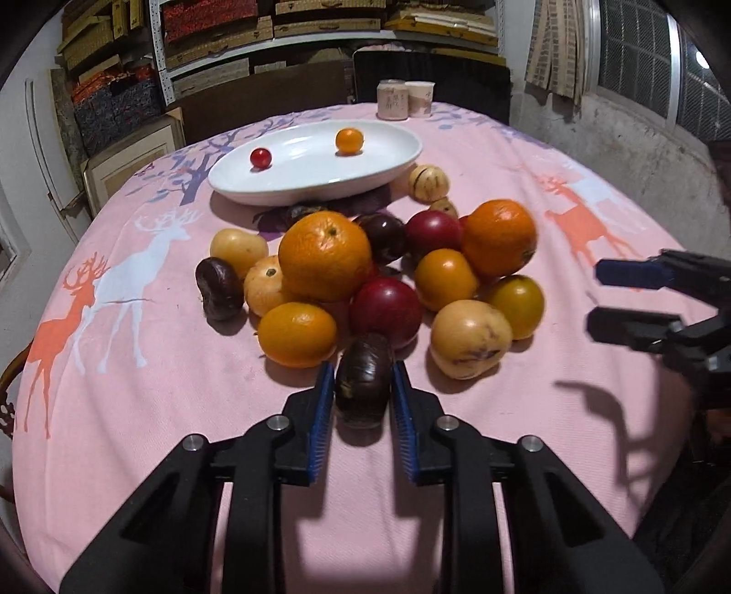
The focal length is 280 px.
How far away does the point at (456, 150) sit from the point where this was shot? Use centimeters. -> 36.3 centimeters
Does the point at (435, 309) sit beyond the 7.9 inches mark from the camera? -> no
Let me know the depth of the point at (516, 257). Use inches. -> 5.1 inches
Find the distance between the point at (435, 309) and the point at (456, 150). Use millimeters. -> 328 millimeters
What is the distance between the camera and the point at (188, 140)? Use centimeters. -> 100.4 centimeters
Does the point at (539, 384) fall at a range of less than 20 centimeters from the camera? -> yes
